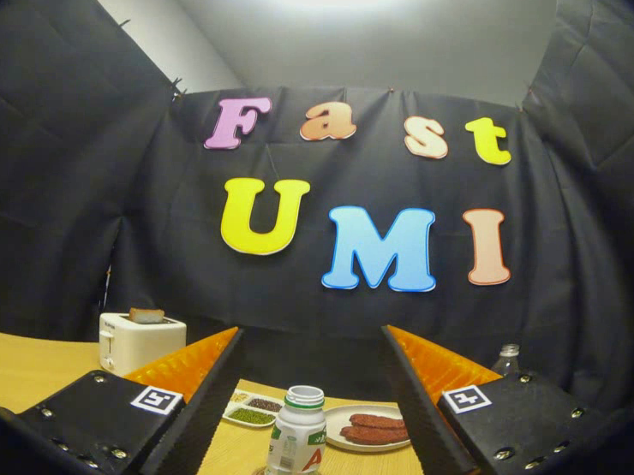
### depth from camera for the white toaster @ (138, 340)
47.9 centimetres.

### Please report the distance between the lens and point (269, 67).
213.3 centimetres.

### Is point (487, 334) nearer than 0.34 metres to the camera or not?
No.

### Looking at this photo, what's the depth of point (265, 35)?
178.1 centimetres.

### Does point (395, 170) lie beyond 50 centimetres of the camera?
Yes.

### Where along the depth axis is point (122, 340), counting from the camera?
45.1 centimetres.

